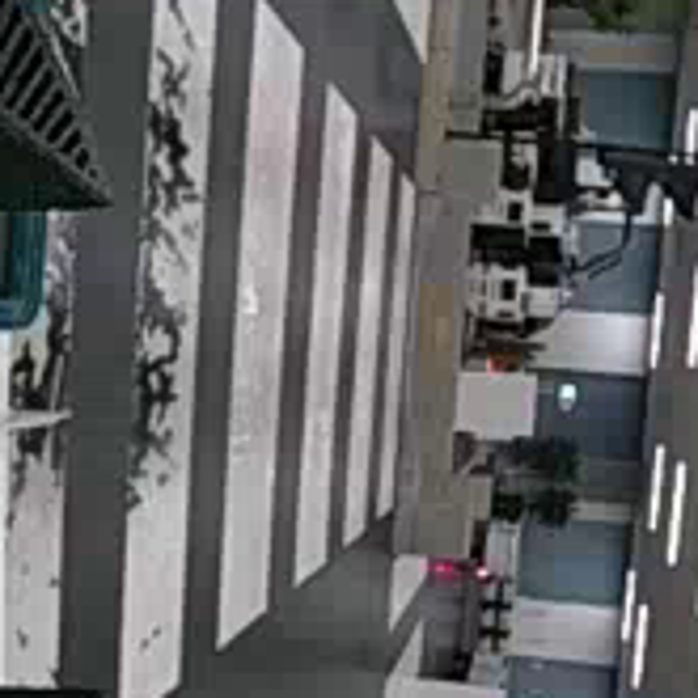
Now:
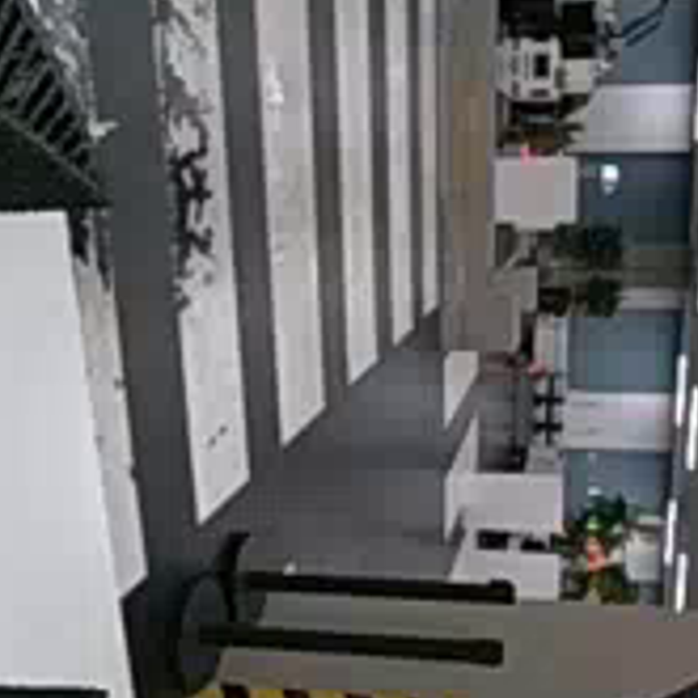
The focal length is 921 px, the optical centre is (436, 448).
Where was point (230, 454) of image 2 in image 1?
[162, 657]
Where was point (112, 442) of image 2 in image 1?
[37, 642]
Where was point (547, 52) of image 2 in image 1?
[515, 278]
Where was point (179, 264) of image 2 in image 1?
[135, 464]
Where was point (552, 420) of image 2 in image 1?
[499, 627]
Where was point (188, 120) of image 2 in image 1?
[162, 328]
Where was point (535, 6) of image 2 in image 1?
[505, 237]
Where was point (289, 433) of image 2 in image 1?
[226, 636]
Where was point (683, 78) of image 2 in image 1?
[640, 309]
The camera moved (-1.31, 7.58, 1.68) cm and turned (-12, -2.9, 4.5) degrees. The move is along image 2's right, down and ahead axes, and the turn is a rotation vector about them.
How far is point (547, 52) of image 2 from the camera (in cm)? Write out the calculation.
Same point in image 1: (515, 278)
Lens distortion: small
Without the rotation = (515, 278) rotated by (12, 2.9, -4.5) degrees = (546, 58)
Parallax in y = 58 - 52 = 6 px, too small to triangulate
Depth ~ 854.3 cm
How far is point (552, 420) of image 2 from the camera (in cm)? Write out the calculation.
Same point in image 1: (499, 627)
Lens distortion: small
Without the rotation = (499, 627) rotated by (12, 2.9, -4.5) degrees = (551, 425)
Parallax in y = 425 - 420 = 5 px, too small to triangulate
Depth ~ 1495.2 cm
